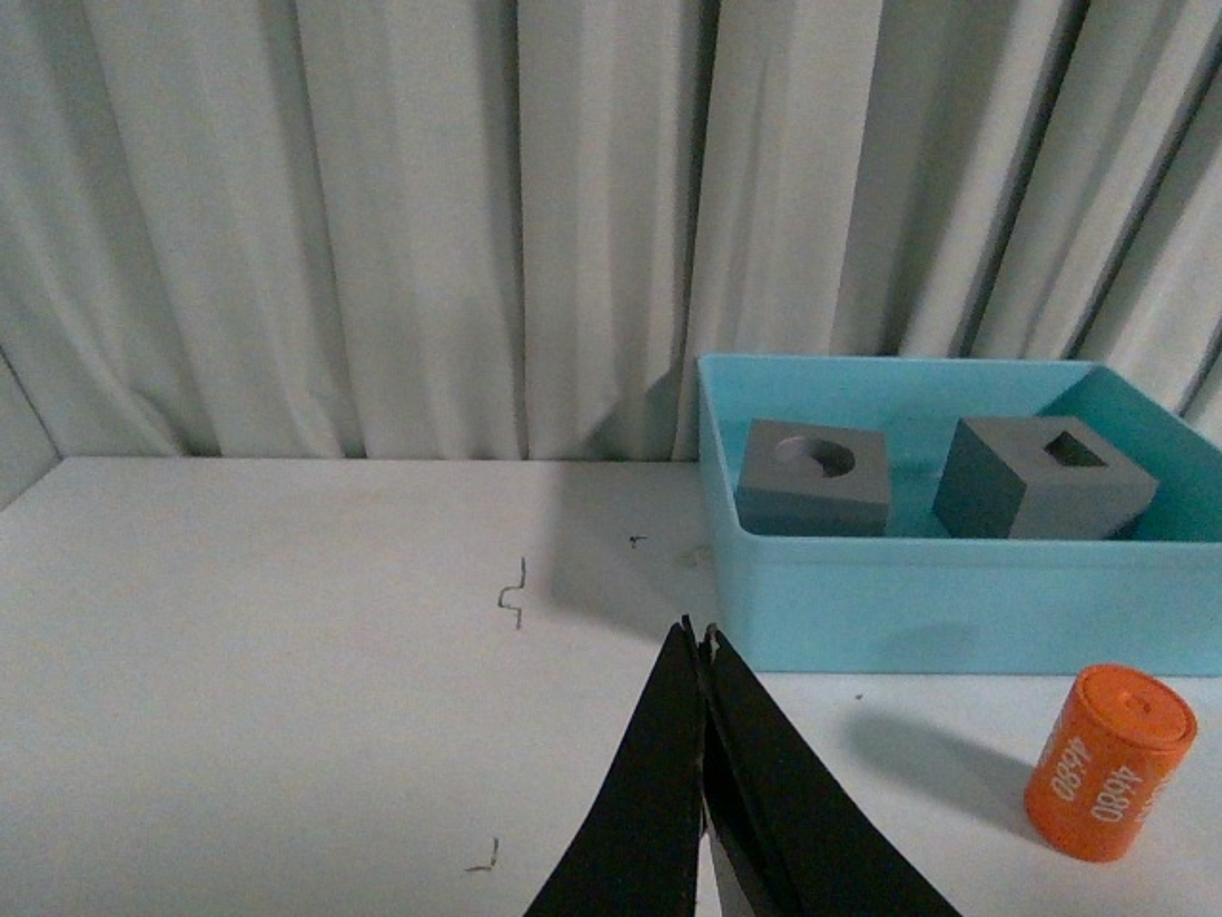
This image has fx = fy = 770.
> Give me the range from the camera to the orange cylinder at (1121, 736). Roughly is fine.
310 millimetres
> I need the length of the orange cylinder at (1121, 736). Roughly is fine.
91 millimetres
